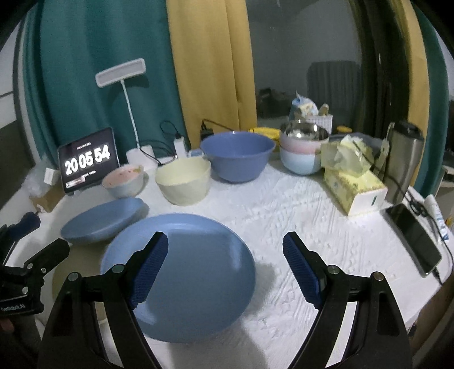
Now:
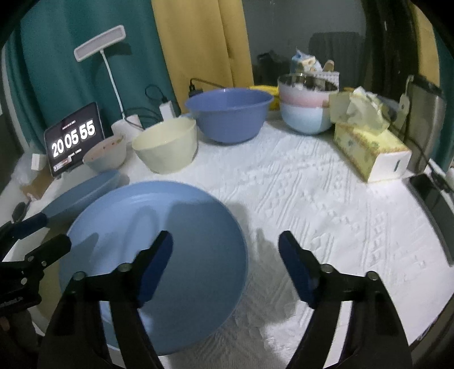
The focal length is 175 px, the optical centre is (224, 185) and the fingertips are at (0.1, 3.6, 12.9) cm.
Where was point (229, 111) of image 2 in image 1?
[239, 158]
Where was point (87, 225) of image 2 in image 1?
[119, 252]
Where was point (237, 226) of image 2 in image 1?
[246, 250]
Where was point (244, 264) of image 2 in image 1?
[253, 276]
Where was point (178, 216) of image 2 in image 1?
[199, 242]
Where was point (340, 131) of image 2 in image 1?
[328, 173]
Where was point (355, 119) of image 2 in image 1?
[340, 165]
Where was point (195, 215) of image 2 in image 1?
[212, 242]
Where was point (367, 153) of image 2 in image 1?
[348, 193]
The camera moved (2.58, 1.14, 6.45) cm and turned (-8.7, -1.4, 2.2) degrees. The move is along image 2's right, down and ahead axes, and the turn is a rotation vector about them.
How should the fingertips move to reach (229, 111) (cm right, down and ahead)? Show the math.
In image 1: (239, 158)
Lens distortion: too large to triangulate
Depth ≈ 24.2 cm
Right of the camera ≈ 0.6 cm
Down from the camera ≈ -11.0 cm
From the fingertips = (right, down, depth) − fingertips = (0.6, -11.0, 24.2) − (0.1, 3.6, 12.9) = (0.5, -14.6, 11.3) cm
Between the fingers? no
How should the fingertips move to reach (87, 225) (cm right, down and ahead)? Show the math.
In image 1: (119, 252)
Lens distortion: too large to triangulate
Depth ≈ 15.4 cm
Right of the camera ≈ -16.1 cm
Down from the camera ≈ 4.7 cm
From the fingertips = (right, down, depth) − fingertips = (-16.1, 4.7, 15.4) − (0.1, 3.6, 12.9) = (-16.2, 1.1, 2.5) cm
Between the fingers? no
